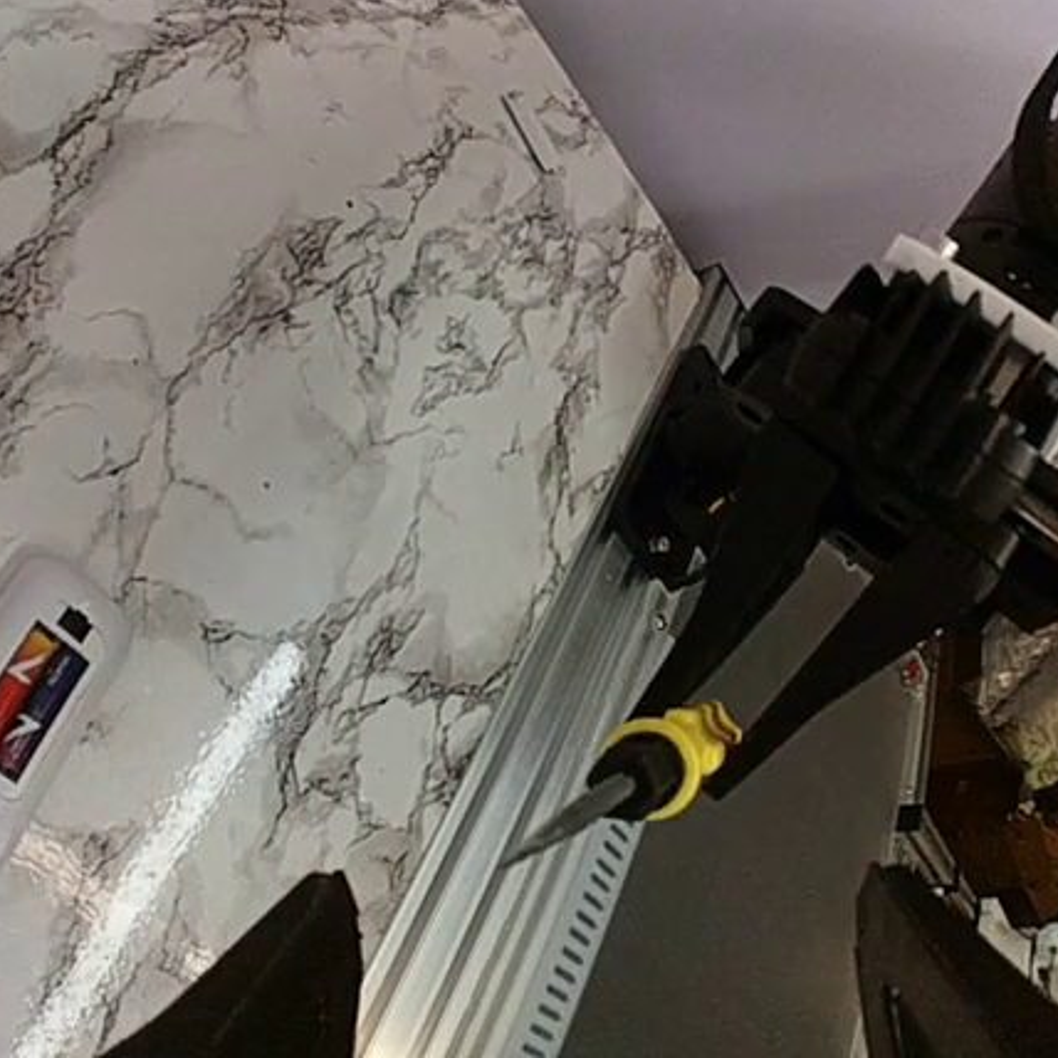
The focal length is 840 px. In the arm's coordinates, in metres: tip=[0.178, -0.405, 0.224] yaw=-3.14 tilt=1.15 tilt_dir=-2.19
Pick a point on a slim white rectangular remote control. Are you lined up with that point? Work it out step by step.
Slim white rectangular remote control: at (30, 663)
Where the gripper would land, going straight down: (71, 827)
Error right in the picture ~ -0.025 m
Error up in the picture ~ 0.047 m
Picture right, in the arm's axes = (cos(yaw), sin(yaw)) = (cos(-3.14), sin(-3.14)) = (-1.000, -0.002)
Picture up, in the arm's axes = (-sin(yaw), cos(yaw)) = (0.002, -1.000)
Move = error right * picture right + error up * picture up = -0.025 * (-1.000, -0.002) + 0.047 * (0.002, -1.000) = (0.025, -0.047) m
New position = tip + move = (0.178, -0.405) + (0.025, -0.047) = (0.203, -0.452) m
Distance to move = sqrt(0.025**2 + (-0.047)**2) = 0.053 m
Lined up (within 0.02 m)? 0.053 >= 0.02, so no
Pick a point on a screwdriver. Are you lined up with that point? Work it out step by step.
Screwdriver: at (658, 760)
Where the gripper would land, going straight down: (71, 827)
Error right in the picture ~ 0.045 m
Error up in the picture ~ 0.024 m
Picture right, in the arm's axes = (cos(yaw), sin(yaw)) = (cos(-3.14), sin(-3.14)) = (-1.000, -0.002)
Picture up, in the arm's axes = (-sin(yaw), cos(yaw)) = (0.002, -1.000)
Move = error right * picture right + error up * picture up = 0.045 * (-1.000, -0.002) + 0.024 * (0.002, -1.000) = (-0.045, -0.024) m
New position = tip + move = (0.178, -0.405) + (-0.045, -0.024) = (0.133, -0.429) m
Distance to move = sqrt((-0.045)**2 + (-0.024)**2) = 0.051 m
Lined up (within 0.02 m)? 0.051 >= 0.02, so no
